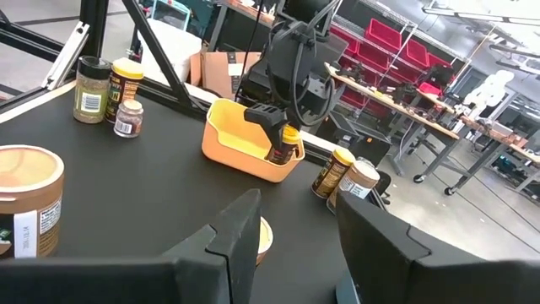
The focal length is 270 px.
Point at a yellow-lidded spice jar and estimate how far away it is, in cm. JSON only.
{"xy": [340, 161], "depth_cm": 55.6}
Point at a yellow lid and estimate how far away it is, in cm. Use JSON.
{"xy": [128, 68], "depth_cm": 46.3}
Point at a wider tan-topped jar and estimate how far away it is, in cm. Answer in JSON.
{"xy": [30, 165], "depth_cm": 22.7}
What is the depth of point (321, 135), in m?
2.496
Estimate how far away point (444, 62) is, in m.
4.595
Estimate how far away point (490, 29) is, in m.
4.455
